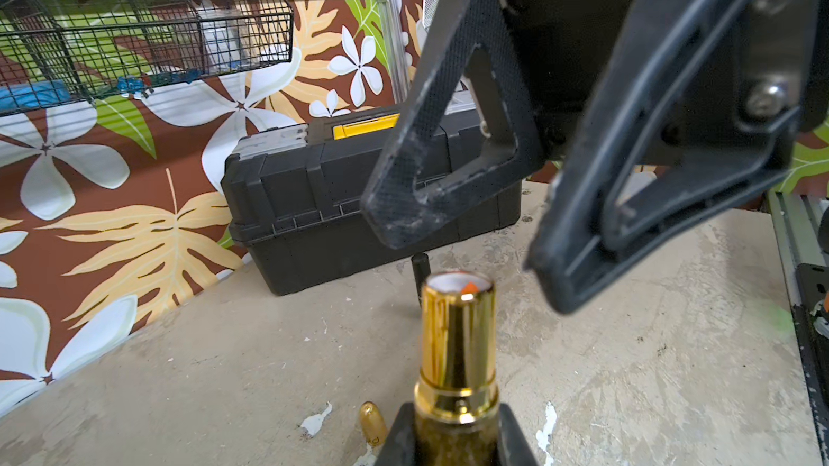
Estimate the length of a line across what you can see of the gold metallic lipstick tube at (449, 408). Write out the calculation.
Physical size: about 1.8 cm
Edge pixels: (415, 408), (497, 408)
Apparent size = 497 - 415 = 82 px
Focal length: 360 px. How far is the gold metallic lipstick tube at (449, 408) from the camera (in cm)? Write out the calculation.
Distance from the camera = focal length * physical size / apparent size = 360 * 1.8 / 82 = 7.9 cm
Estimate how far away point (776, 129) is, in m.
0.078
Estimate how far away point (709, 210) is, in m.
0.078
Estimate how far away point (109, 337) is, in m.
0.491
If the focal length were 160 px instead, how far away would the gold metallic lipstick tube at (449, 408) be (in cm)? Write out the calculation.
Distance from the camera = focal length * physical size / apparent size = 160 * 1.8 / 82 = 3.5 cm
